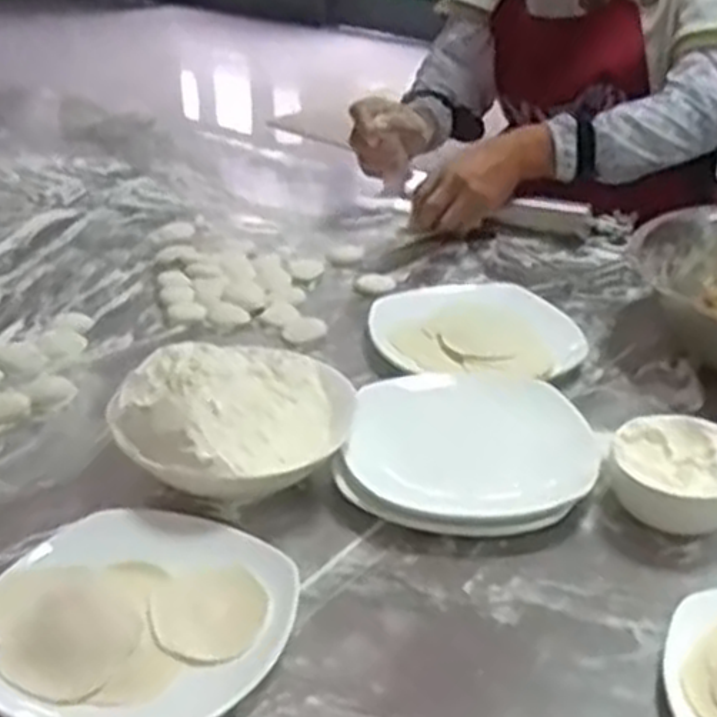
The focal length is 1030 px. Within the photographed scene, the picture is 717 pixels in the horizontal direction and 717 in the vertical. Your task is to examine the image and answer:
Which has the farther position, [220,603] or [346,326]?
[346,326]

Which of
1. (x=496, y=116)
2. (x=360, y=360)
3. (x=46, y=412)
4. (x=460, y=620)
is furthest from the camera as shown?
(x=496, y=116)

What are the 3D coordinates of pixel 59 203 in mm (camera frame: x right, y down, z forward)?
(-355, -182, 1241)

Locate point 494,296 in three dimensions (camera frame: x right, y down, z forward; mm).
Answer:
(122, -55, 927)

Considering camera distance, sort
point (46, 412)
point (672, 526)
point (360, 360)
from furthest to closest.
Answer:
point (360, 360) > point (46, 412) > point (672, 526)

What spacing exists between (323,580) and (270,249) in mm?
516

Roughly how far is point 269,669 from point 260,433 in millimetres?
192

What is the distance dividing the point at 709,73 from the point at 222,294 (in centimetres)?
58.5

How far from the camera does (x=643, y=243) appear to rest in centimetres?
96.8

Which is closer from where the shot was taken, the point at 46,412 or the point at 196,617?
the point at 196,617

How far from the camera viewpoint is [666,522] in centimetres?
70.1

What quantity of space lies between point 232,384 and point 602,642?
12.31 inches

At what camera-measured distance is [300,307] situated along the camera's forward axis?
978 mm

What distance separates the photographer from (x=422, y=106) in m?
1.226

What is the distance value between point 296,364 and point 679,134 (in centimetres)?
58.1

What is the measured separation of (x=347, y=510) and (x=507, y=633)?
15.4 centimetres

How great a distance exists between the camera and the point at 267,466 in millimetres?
683

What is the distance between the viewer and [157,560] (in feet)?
2.067

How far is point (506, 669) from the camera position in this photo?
586 millimetres

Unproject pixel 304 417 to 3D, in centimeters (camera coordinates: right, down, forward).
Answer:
(-3.8, 4.3, 74.0)

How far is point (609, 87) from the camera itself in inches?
48.66

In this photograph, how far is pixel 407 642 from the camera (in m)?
0.607

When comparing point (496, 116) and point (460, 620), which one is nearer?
point (460, 620)
